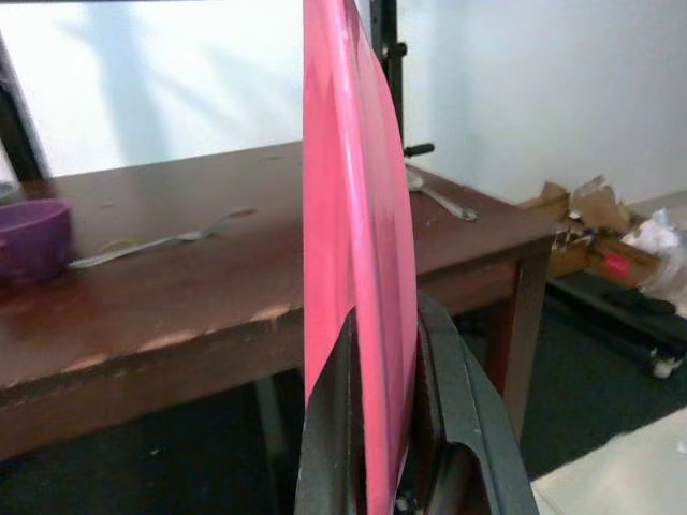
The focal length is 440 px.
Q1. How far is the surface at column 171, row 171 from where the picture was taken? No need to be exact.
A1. Its depth is about 0.79 m.

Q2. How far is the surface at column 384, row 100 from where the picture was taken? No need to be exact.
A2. Its depth is about 0.10 m.

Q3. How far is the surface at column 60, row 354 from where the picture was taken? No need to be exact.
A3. Its depth is about 0.31 m.

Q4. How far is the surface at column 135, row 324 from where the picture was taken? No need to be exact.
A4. Its depth is about 0.33 m.

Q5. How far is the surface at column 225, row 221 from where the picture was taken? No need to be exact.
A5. Its depth is about 0.52 m.

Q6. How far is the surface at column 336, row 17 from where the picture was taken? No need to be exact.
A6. Its depth is about 0.07 m.

